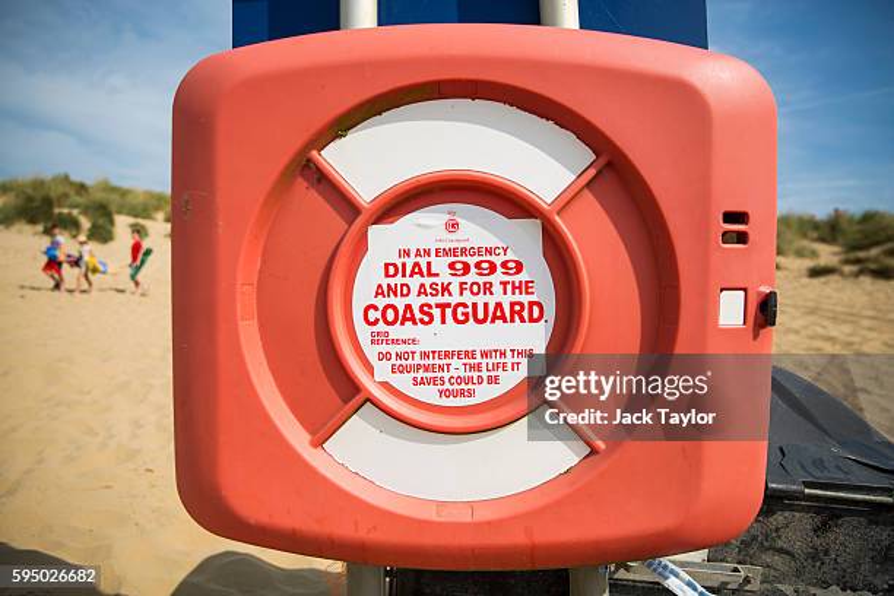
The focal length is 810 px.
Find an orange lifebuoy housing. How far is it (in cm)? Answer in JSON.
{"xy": [495, 222], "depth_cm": 116.2}
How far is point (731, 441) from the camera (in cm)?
115.6
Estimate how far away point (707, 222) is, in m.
1.12
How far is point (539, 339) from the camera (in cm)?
115.6
